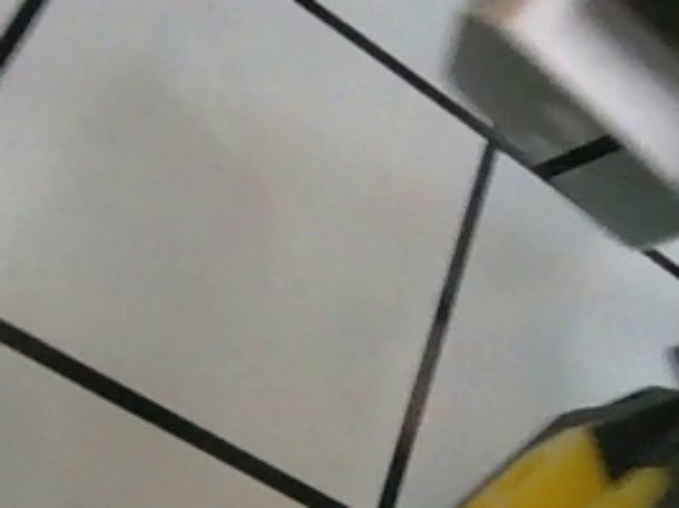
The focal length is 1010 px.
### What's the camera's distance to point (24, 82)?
17.9cm

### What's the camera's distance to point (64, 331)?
16.6cm

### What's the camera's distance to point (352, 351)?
19.6cm

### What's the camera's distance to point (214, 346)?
18.0cm

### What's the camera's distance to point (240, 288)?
18.8cm

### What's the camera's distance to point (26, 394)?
15.8cm

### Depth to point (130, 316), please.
17.3cm

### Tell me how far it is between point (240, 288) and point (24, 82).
5.3cm

